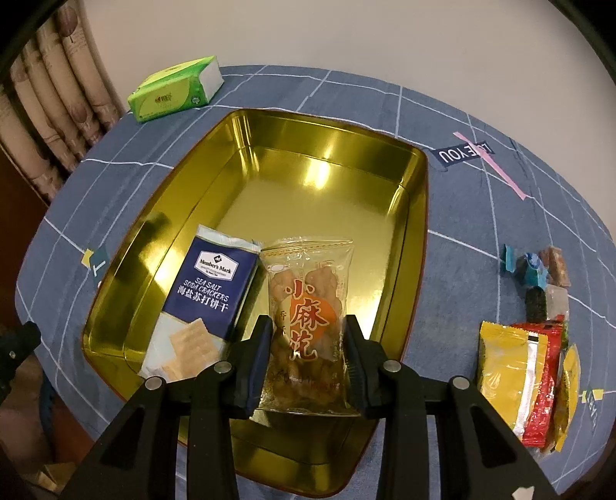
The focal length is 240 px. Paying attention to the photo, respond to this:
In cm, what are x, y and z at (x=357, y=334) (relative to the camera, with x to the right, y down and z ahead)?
(2.1, 3.1, 9.6)

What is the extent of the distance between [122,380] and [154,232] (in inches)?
4.20

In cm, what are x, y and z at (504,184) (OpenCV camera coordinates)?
(25.3, -9.8, 21.3)

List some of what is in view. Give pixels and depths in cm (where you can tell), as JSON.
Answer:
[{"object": "fried-twist snack packet", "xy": [308, 327], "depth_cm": 10.6}, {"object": "gold tin", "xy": [414, 246]}, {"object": "soda cracker pack", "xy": [200, 304], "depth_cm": 13.7}]

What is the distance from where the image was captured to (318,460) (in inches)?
4.33

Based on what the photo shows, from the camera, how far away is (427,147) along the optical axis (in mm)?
228

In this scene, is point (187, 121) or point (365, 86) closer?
point (187, 121)

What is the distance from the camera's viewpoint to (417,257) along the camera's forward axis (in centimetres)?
12.4

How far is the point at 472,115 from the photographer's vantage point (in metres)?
0.281

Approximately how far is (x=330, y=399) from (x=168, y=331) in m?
0.107

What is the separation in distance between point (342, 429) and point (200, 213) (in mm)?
195

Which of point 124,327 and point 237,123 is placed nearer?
point 124,327

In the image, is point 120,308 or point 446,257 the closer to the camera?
point 120,308

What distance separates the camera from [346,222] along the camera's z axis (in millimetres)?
182

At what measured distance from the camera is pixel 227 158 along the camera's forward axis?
0.661 ft

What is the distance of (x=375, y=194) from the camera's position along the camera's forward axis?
19.3 centimetres

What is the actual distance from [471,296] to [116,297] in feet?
0.872

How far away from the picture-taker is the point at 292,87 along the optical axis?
0.282 metres
